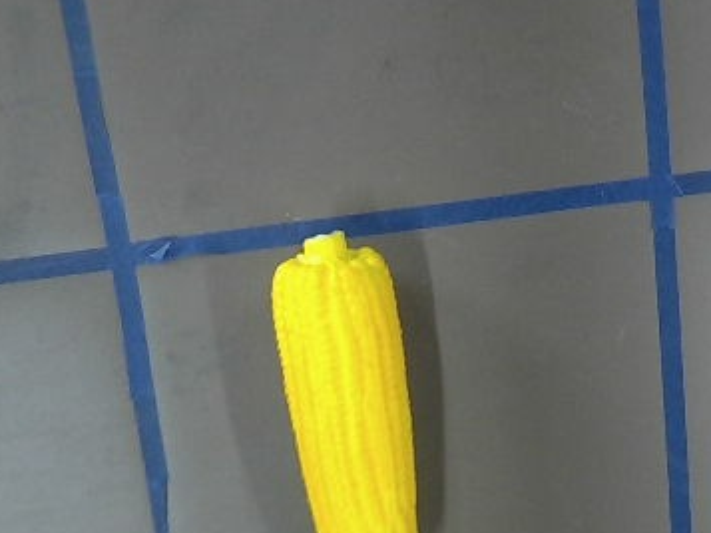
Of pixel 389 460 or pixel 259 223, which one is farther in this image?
pixel 259 223

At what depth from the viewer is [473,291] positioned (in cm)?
40.8

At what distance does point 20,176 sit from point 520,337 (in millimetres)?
225

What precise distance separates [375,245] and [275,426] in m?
0.093

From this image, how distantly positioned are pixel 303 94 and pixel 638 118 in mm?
144

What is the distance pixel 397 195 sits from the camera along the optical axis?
0.402 m

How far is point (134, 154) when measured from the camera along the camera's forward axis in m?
0.398

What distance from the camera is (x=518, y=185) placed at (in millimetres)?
403

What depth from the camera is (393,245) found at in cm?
40.5

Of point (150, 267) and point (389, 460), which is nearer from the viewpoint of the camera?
point (389, 460)

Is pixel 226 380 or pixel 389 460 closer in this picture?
pixel 389 460

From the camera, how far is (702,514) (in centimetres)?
42.4

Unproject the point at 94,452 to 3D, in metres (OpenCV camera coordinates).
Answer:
(-0.116, 0.083, 0.413)

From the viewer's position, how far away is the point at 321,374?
365 millimetres

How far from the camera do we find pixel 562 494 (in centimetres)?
42.1

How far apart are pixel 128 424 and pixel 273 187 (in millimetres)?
123

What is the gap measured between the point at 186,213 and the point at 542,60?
0.165 metres

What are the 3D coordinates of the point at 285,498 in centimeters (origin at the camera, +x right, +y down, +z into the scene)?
(-3.2, 10.6, 41.8)

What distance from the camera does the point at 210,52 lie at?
15.47 inches

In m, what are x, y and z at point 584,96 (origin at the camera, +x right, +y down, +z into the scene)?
(0.098, -0.073, 0.398)

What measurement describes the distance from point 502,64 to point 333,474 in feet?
0.610
